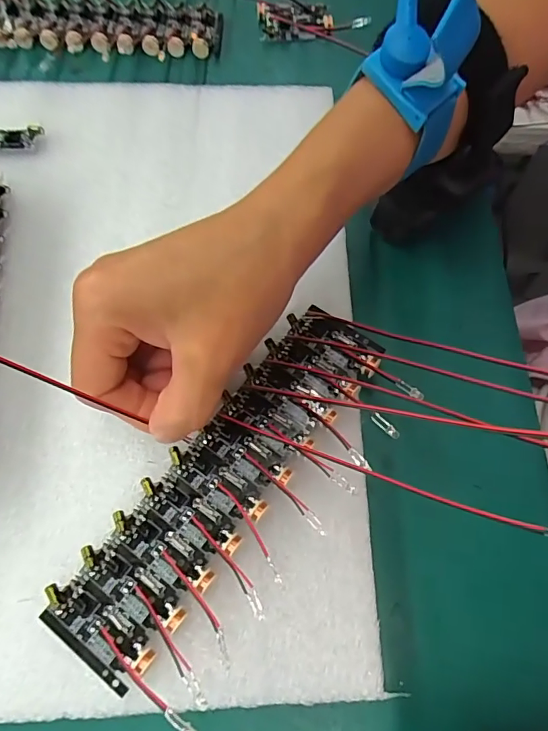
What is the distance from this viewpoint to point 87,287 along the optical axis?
0.156 meters

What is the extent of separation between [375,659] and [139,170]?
10.25 inches

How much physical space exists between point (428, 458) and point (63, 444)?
0.517 ft

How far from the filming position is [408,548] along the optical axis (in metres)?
0.192

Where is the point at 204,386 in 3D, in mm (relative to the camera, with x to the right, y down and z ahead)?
(-23, 7, 162)

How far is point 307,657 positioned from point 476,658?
0.219 feet

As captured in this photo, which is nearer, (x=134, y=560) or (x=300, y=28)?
(x=134, y=560)

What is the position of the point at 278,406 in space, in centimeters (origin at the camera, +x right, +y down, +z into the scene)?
(0.2, 1.8, 20.4)

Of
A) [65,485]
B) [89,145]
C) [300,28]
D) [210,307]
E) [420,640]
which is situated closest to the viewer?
[210,307]

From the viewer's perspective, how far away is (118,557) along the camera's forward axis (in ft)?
0.593

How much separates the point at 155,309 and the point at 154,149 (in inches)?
6.22

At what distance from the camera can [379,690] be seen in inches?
6.35

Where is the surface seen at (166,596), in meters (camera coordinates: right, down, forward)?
(-0.038, 0.084, 0.173)

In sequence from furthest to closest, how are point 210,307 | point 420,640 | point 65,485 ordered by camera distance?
point 65,485, point 420,640, point 210,307

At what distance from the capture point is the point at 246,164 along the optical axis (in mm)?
271

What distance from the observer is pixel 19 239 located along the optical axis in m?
0.250

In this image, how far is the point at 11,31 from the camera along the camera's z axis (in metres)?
0.330

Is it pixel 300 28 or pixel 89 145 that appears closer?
pixel 89 145

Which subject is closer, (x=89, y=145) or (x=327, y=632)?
(x=327, y=632)

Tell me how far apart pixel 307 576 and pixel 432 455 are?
7.8cm

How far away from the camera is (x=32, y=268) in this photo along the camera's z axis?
0.244 meters

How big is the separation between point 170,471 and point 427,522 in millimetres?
111

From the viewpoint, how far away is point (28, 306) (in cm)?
23.6
